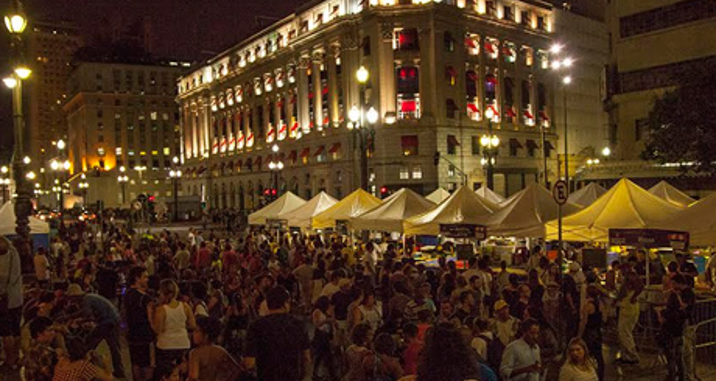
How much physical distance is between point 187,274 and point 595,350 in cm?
800

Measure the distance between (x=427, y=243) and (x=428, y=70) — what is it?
3379 centimetres

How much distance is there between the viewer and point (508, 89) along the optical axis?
6560cm

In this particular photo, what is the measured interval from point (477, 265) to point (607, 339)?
313 cm

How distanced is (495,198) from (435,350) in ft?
68.6

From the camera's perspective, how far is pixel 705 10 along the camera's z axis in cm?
4411

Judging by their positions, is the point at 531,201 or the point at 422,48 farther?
the point at 422,48

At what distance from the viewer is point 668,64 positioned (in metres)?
46.6

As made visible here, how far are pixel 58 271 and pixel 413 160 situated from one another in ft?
144

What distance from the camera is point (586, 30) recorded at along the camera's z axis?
240 ft

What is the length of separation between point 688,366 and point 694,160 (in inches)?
991

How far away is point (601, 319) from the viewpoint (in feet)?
31.9

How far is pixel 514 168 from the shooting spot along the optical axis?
212 ft

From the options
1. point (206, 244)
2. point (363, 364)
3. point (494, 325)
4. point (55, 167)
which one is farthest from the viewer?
point (55, 167)

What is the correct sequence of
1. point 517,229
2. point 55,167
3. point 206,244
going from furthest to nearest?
point 55,167
point 206,244
point 517,229

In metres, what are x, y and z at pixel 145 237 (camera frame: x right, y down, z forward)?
(-9.45, 2.08, 28.41)

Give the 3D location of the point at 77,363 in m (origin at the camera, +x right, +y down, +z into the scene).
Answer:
(-3.04, 1.87, 6.86)

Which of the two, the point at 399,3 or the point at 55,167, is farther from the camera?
the point at 399,3

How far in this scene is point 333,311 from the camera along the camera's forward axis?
413 inches

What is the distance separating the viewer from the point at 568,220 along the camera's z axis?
16.1m

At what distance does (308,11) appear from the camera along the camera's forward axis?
67406 mm

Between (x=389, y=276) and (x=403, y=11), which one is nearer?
(x=389, y=276)

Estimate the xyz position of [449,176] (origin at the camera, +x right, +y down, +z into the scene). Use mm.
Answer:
(8402, -1277, 59751)
